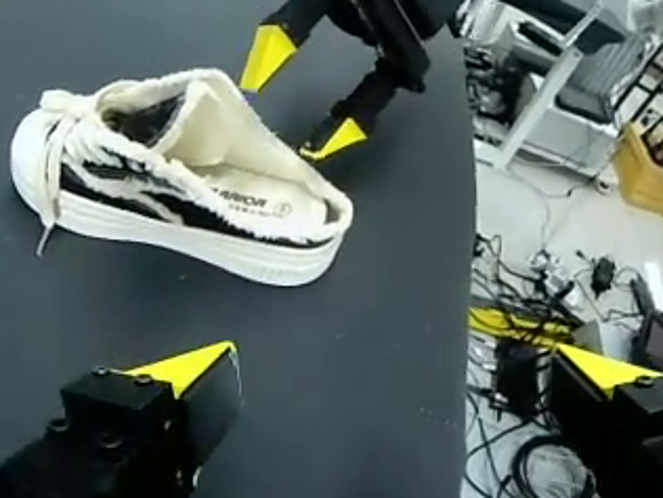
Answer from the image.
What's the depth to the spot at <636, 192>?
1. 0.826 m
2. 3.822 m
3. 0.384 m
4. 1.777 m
4
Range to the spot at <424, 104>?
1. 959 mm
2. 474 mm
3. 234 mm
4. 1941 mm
2
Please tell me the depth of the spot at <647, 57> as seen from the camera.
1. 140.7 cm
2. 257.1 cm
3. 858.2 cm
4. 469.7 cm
1
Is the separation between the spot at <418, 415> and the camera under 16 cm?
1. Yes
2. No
2
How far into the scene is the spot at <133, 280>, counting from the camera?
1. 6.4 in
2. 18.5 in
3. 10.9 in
3
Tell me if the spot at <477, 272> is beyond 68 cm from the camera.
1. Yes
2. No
1
